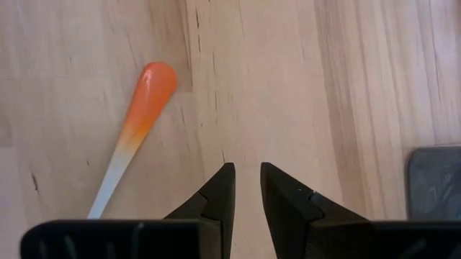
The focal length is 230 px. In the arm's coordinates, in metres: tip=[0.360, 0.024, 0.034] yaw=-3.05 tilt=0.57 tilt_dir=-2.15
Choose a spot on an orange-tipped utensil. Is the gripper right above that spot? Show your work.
Orange-tipped utensil: at (155, 86)
Going straight down, the gripper lands at: (218, 164)
Gap right in the picture ≈ -0.041 m
Gap up in the picture ≈ 0.046 m
Picture right, in the arm's axes = (cos(yaw), sin(yaw)) = (cos(-3.05), sin(-3.05)) = (-0.996, -0.091)
Picture up, in the arm's axes = (-sin(yaw), cos(yaw)) = (0.091, -0.996)
Move = gap right × picture right + gap up × picture up = -0.041 × (-0.996, -0.091) + 0.046 × (0.091, -0.996) = (0.045, -0.042) m
Goal = tip + move = (0.360, 0.024) + (0.045, -0.042) = (0.405, -0.018) m
Length of the move = √(0.045² + (-0.042)²) = 0.062 m
Lined up (within 0.02 m)? 0.062 ≥ 0.02, so no
